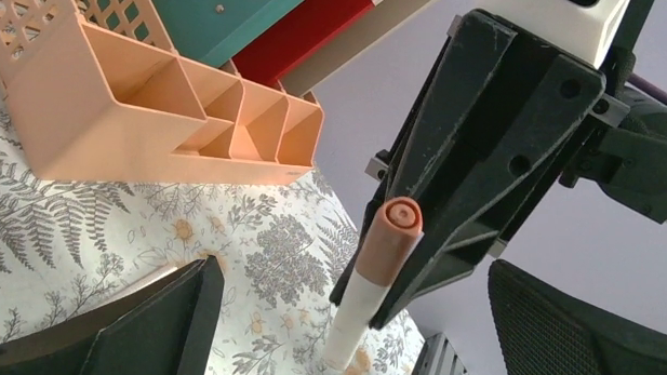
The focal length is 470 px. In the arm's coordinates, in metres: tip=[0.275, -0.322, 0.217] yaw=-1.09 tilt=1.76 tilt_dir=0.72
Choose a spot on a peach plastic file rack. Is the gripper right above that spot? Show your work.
Peach plastic file rack: at (128, 114)
Going straight down, the gripper lands: below the picture
Error right in the picture ≈ -0.079 m
Error up in the picture ≈ 0.161 m
Picture right, in the arm's axes = (cos(yaw), sin(yaw)) = (cos(-1.09), sin(-1.09)) = (0.462, -0.887)
Picture up, in the arm's axes = (-sin(yaw), cos(yaw)) = (0.887, 0.462)
Move = error right · picture right + error up · picture up = -0.079 · (0.462, -0.887) + 0.161 · (0.887, 0.462) = (0.106, 0.144) m
Target = tip + move = (0.275, -0.322) + (0.106, 0.144) = (0.381, -0.178) m
Distance to move = √(0.106² + 0.144²) = 0.179 m
Lined up (within 0.02 m)? 0.179 ≥ 0.02, so no
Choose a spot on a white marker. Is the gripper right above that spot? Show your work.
White marker: at (395, 228)
Going straight down, the gripper lands: below the picture
Error right in the picture ≈ -0.015 m
Error up in the picture ≈ -0.019 m (measured in the arm's xy plane; from this camera angle, the point appears above the landing spot)
Picture right, in the arm's axes = (cos(yaw), sin(yaw)) = (cos(-1.09), sin(-1.09)) = (0.462, -0.887)
Picture up, in the arm's axes = (-sin(yaw), cos(yaw)) = (0.887, 0.462)
Move = error right · picture right + error up · picture up = -0.015 · (0.462, -0.887) + (-0.019) · (0.887, 0.462) = (-0.024, 0.005) m
Target = tip + move = (0.275, -0.322) + (-0.024, 0.005) = (0.251, -0.317) m
Distance to move = √((-0.024)² + 0.005²) = 0.025 m
Lined up (within 0.02 m)? 0.025 ≥ 0.02, so no
